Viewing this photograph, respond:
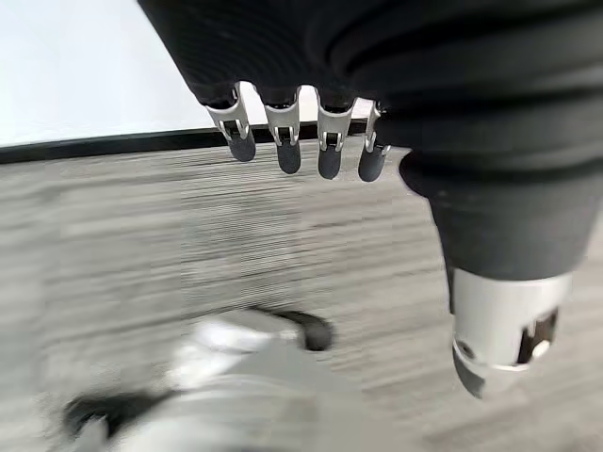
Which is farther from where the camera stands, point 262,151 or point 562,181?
point 262,151

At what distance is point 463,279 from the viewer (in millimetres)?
71

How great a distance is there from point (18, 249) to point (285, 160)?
61.5cm

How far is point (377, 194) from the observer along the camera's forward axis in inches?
25.69

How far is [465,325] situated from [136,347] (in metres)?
0.607

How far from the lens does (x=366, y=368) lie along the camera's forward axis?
60.7cm

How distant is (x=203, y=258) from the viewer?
0.577 meters

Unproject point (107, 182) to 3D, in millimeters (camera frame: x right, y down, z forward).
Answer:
(-381, -115, 563)

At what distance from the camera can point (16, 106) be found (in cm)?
44.3

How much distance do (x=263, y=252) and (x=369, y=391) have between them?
0.359 meters

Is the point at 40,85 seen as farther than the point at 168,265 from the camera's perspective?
No

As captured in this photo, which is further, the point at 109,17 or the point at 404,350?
the point at 404,350

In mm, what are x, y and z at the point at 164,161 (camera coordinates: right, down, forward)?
(-284, -161, 585)

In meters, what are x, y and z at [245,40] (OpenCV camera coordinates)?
(-0.014, -0.046, 0.067)

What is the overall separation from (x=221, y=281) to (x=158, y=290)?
11.5 cm

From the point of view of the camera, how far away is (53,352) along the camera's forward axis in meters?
0.515

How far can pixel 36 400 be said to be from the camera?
50.2cm

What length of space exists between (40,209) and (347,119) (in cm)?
64.2

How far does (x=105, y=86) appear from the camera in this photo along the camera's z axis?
16.98 inches

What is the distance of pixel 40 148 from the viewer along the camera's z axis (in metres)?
0.550

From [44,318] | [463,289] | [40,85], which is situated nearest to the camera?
[463,289]

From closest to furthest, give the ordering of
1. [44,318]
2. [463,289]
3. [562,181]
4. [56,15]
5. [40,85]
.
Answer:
[562,181]
[463,289]
[56,15]
[40,85]
[44,318]

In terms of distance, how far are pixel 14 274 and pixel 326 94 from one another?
2.205 ft
